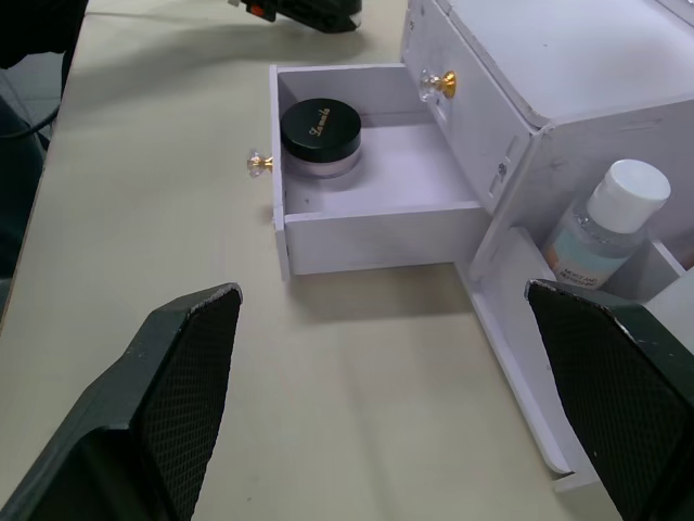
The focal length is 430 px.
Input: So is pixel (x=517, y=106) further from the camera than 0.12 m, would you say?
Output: Yep.
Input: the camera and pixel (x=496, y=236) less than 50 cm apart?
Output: Yep.
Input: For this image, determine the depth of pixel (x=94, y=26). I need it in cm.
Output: Close to 40.9 cm.
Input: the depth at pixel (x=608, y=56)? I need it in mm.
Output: It's about 203 mm away.
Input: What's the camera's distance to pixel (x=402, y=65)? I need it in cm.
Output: About 29.7 cm.
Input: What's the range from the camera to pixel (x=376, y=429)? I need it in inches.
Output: 8.1 in from the camera.
